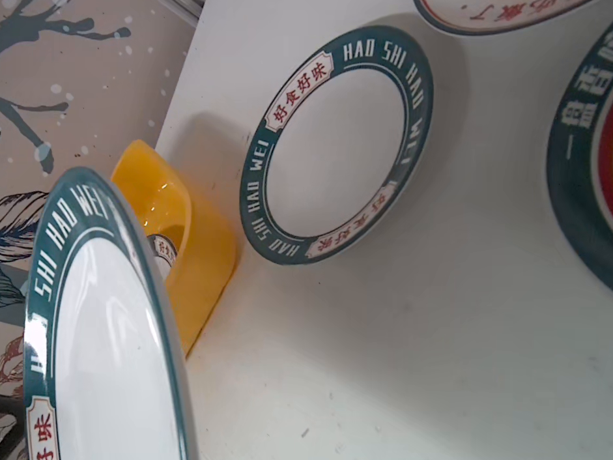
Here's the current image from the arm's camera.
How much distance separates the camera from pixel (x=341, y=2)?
Approx. 0.429 m.
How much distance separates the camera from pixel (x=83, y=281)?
Approx. 0.158 m.
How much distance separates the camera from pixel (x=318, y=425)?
Approx. 0.299 m.
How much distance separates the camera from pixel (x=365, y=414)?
Approx. 0.282 m.
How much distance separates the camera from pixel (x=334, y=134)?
Approx. 0.374 m.
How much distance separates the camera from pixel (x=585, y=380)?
Approx. 0.223 m.
